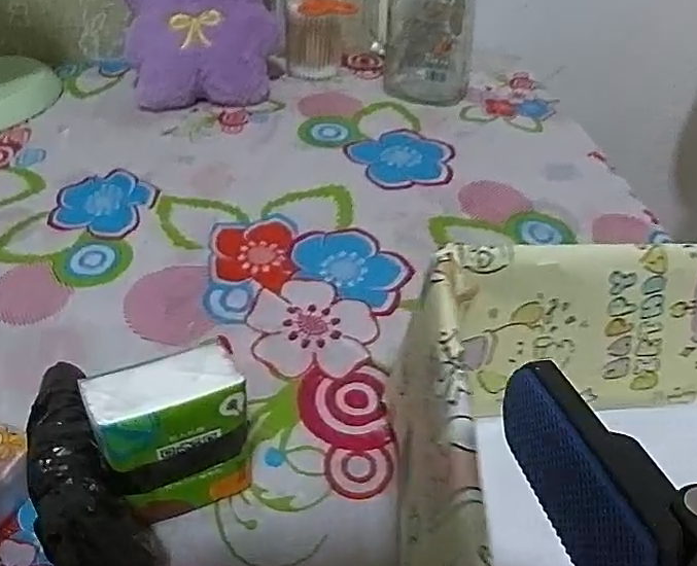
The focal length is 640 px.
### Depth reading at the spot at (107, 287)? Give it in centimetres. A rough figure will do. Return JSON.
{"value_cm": 34}

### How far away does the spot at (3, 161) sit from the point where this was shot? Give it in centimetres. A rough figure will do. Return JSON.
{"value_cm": 45}

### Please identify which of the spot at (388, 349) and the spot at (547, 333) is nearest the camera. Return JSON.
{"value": "spot at (547, 333)"}

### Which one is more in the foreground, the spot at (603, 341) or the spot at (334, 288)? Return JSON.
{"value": "spot at (603, 341)"}

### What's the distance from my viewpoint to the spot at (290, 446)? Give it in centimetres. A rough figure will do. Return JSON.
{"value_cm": 27}

